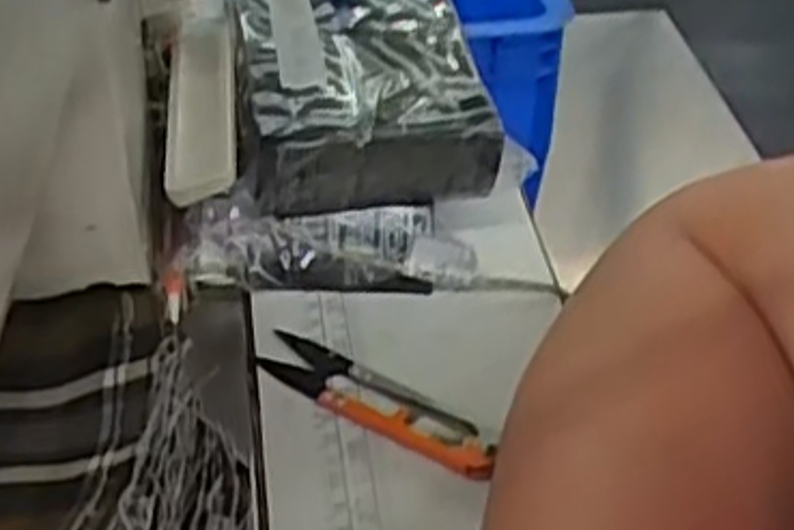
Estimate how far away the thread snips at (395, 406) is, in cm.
42.4
